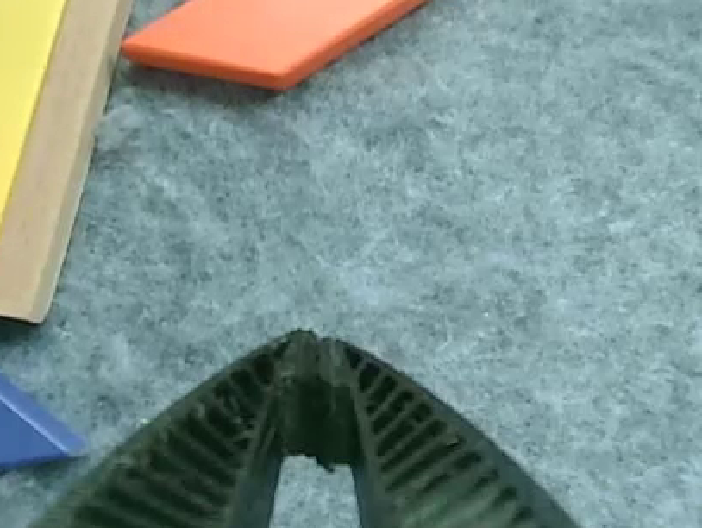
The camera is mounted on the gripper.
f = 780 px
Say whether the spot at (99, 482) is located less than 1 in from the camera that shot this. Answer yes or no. No.
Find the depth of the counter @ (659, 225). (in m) Roughly 0.16 m from the viewpoint.
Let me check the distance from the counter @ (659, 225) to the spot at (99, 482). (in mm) About 122 mm.
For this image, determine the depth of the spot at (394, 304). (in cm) I'd estimate 16 cm.
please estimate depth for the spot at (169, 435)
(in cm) The camera is 10 cm from the spot at (169, 435).
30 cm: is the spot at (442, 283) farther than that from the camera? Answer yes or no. No.
